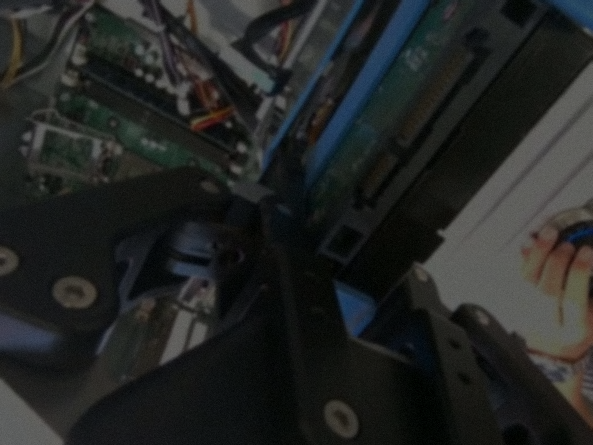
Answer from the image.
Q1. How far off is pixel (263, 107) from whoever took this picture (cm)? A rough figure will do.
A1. 24 cm

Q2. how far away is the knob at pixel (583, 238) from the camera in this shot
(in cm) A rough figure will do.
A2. 42 cm

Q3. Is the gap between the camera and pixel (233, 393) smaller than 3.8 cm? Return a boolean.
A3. false

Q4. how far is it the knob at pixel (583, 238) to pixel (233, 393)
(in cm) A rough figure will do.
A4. 45 cm

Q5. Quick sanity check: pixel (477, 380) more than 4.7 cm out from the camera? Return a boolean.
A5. true

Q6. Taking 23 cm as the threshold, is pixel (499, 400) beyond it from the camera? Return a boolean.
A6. false

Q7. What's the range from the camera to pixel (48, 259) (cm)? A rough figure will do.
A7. 7 cm

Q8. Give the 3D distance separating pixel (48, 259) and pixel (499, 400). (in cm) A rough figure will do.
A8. 10 cm

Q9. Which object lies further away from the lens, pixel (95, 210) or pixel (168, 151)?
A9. pixel (168, 151)

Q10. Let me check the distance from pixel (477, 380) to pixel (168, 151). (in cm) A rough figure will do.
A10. 36 cm

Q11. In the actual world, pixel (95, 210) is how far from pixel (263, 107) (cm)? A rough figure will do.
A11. 17 cm

